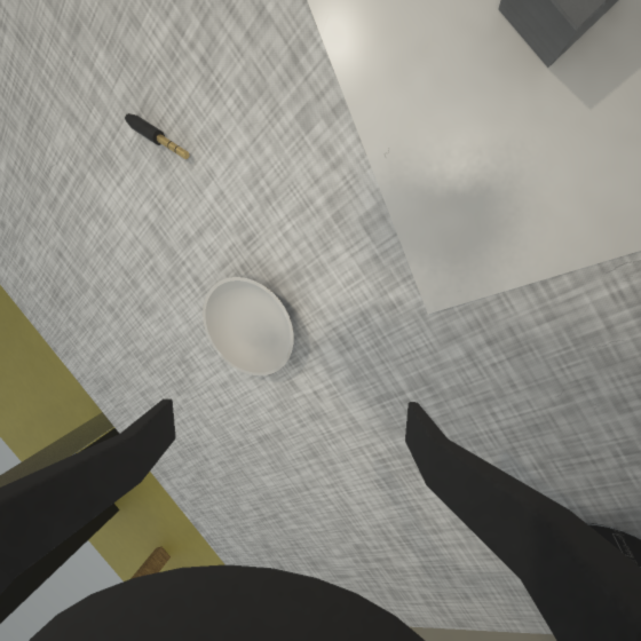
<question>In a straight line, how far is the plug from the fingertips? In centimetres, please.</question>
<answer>25.4 cm</answer>
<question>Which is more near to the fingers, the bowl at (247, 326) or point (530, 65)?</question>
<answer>the bowl</answer>
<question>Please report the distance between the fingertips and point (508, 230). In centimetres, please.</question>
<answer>17.2 cm</answer>
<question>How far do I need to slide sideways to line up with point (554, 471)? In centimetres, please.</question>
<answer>right by 19.1 cm</answer>
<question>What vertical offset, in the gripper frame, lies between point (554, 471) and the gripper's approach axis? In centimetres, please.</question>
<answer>down by 9.5 cm</answer>
